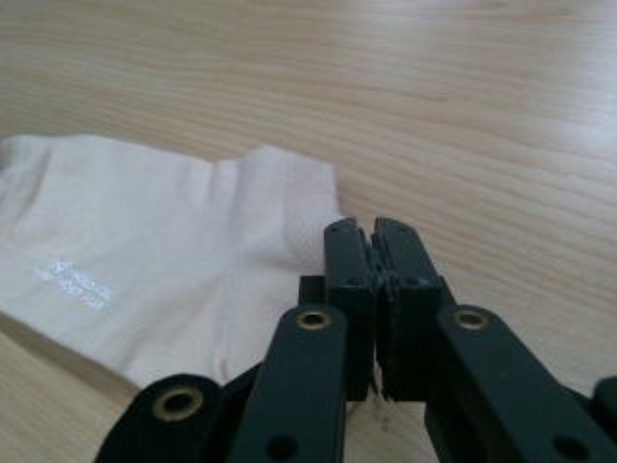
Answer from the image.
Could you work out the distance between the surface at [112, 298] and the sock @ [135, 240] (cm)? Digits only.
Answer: 3.1
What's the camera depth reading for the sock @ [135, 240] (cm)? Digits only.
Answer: 16.4
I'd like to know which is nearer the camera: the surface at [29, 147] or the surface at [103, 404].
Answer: surface at [103, 404]
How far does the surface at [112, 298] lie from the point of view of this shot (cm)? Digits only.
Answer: 13.9
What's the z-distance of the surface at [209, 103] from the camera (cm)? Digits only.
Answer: 22.1
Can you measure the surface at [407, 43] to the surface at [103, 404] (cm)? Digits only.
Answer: 21.4
